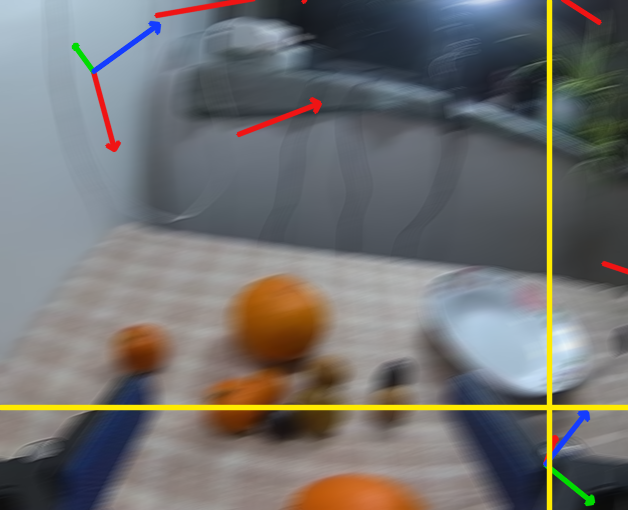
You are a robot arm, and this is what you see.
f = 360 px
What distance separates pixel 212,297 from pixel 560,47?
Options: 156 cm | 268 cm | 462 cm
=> 156 cm
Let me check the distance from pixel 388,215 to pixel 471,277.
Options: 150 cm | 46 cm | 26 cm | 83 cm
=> 26 cm
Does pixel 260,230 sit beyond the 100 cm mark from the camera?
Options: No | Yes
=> No
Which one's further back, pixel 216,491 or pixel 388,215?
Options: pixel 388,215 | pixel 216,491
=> pixel 388,215
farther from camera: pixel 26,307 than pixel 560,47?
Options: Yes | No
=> No
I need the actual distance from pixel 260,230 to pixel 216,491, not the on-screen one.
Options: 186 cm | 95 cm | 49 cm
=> 49 cm
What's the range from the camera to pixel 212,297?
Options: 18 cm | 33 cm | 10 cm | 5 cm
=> 33 cm
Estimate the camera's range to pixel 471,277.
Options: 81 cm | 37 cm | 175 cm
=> 37 cm
